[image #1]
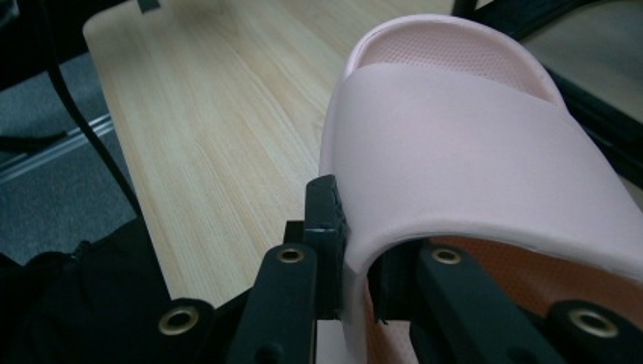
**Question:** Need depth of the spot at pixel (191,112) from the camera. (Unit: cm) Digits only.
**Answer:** 25.6

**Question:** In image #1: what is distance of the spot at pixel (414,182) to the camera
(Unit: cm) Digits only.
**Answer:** 8.7

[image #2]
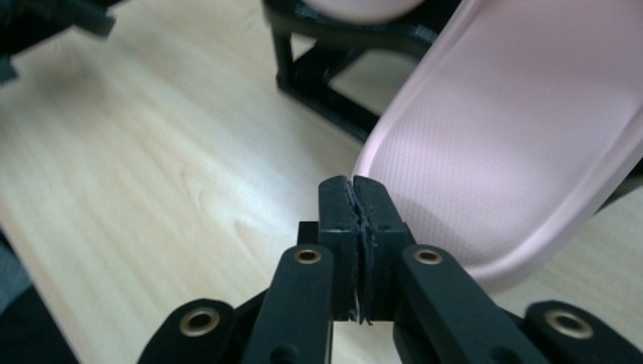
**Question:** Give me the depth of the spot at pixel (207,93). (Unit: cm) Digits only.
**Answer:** 32.6

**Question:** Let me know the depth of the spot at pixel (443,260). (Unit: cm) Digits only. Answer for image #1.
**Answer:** 7.1

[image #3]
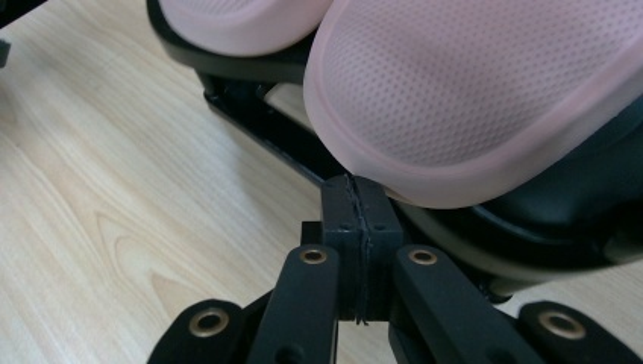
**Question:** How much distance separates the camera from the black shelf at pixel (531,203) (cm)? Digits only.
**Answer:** 12.0

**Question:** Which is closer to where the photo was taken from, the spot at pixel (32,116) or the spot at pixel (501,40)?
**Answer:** spot at pixel (501,40)

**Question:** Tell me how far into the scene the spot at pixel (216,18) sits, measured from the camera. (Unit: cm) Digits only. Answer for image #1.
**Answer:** 32.0

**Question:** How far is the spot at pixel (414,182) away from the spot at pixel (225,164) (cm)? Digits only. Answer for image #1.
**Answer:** 16.5

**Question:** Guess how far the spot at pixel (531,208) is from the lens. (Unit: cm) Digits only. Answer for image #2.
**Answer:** 12.3

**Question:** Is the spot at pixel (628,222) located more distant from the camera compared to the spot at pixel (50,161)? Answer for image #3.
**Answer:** No

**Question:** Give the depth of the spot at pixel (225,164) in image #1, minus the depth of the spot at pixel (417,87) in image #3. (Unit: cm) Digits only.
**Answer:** 11.2

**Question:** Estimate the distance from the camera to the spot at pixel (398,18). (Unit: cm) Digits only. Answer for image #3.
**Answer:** 11.7

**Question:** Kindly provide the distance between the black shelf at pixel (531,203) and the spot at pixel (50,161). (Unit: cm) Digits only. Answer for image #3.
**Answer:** 33.9

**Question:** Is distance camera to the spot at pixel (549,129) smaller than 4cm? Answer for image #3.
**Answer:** No

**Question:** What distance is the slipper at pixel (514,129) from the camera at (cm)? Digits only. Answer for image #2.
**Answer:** 13.7

